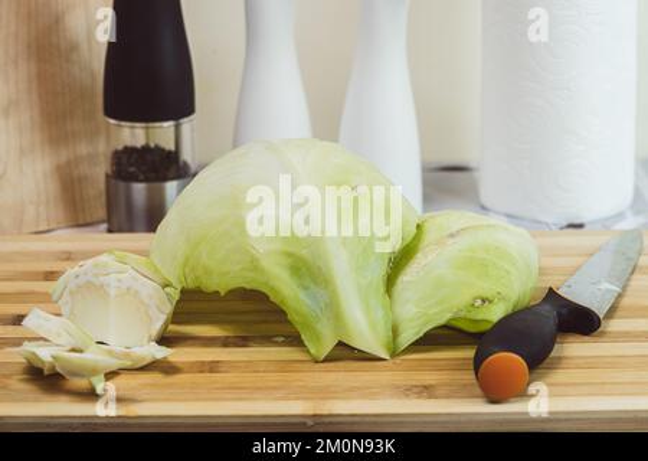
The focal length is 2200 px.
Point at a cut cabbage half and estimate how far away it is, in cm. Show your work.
Location: (287, 252)
Endpoints: (177, 200), (388, 270)
Apparent size = √((388 − 177)² + (270 − 200)²) = 222 px
Physical size ≈ 13.2 cm
Depth = focal length × physical size ÷ apparent size = 2200 × 13.2 ÷ 222 = 130.8 cm
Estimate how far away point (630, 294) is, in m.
1.374
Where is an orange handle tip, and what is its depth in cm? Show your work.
Location: (503, 376)
Endpoints: (483, 391), (524, 362)
Apparent size = √((524 − 483)² + (391 − 362)²) = 50 px
Physical size ≈ 2.8 cm
Depth = focal length × physical size ÷ apparent size = 2200 × 2.8 ÷ 50 = 123.2 cm
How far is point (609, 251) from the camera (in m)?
1.427
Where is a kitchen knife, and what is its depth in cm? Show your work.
Location: (555, 319)
Endpoints: (480, 385), (642, 239)
Apparent size = √((642 − 480)² + (385 − 239)²) = 218 px
Physical size ≈ 12.7 cm
Depth = focal length × physical size ÷ apparent size = 2200 × 12.7 ÷ 218 = 128.2 cm
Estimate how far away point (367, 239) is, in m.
1.302
